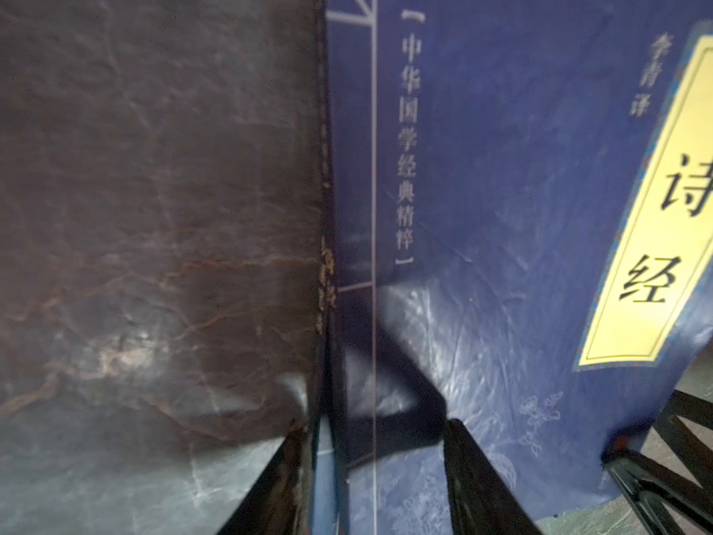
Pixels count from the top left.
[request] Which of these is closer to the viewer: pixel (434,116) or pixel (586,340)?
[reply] pixel (434,116)
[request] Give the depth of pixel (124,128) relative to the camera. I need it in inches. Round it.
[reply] 3
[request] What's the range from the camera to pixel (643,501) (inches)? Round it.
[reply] 5
